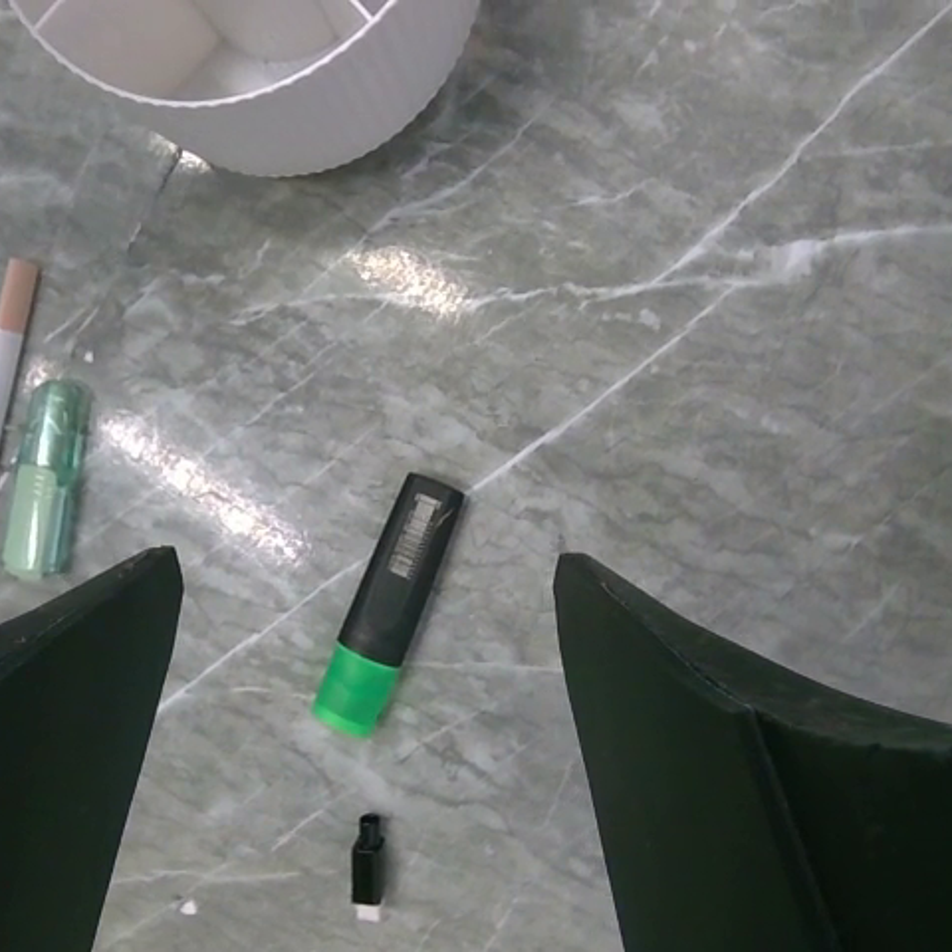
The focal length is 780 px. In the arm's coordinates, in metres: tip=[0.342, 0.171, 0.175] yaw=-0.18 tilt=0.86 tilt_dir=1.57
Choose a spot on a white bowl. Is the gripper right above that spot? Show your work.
White bowl: pixel (227, 54)
Where the gripper would land: (461, 508)
Offset right in the image: about -0.098 m
Offset up in the image: about 0.185 m
Image right, in the arm's axes = (cos(yaw), sin(yaw)) = (cos(-0.18), sin(-0.18)) = (0.984, -0.179)
Image up, in the arm's axes = (-sin(yaw), cos(yaw)) = (0.179, 0.984)
Move = offset right * image right + offset up * image up = -0.098 * (0.984, -0.179) + 0.185 * (0.179, 0.984) = (-0.063, 0.200) m
Target = tip + move = (0.342, 0.171) + (-0.063, 0.200) = (0.279, 0.371) m
Length of the move = sqrt((-0.063)^2 + 0.200^2) = 0.210 m
Lined up (within 0.02 m)? 0.210 >= 0.02, so no
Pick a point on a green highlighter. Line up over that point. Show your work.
Green highlighter: pixel (50, 455)
Where the gripper would land: (461, 508)
Offset right in the image: about -0.173 m
Offset up in the image: about 0.019 m
Image right, in the arm's axes = (cos(yaw), sin(yaw)) = (cos(-0.18), sin(-0.18)) = (0.984, -0.179)
Image up, in the arm's axes = (-sin(yaw), cos(yaw)) = (0.179, 0.984)
Move = offset right * image right + offset up * image up = -0.173 * (0.984, -0.179) + 0.019 * (0.179, 0.984) = (-0.167, 0.050) m
Target = tip + move = (0.342, 0.171) + (-0.167, 0.050) = (0.175, 0.221) m
Length of the move = sqrt((-0.167)^2 + 0.050^2) = 0.174 m
Lined up before the move (within 0.02 m)? 0.174 >= 0.02, so no
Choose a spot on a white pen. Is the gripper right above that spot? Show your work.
White pen: pixel (20, 276)
Where the gripper would land: (461, 508)
Offset right in the image: about -0.188 m
Offset up in the image: about 0.096 m
Image right, in the arm's axes = (cos(yaw), sin(yaw)) = (cos(-0.18), sin(-0.18)) = (0.984, -0.179)
Image up, in the arm's axes = (-sin(yaw), cos(yaw)) = (0.179, 0.984)
Move = offset right * image right + offset up * image up = -0.188 * (0.984, -0.179) + 0.096 * (0.179, 0.984) = (-0.168, 0.128) m
Target = tip + move = (0.342, 0.171) + (-0.168, 0.128) = (0.174, 0.299) m
Length of the move = sqrt((-0.168)^2 + 0.128^2) = 0.211 m
Lined up (within 0.02 m)? 0.211 >= 0.02, so no
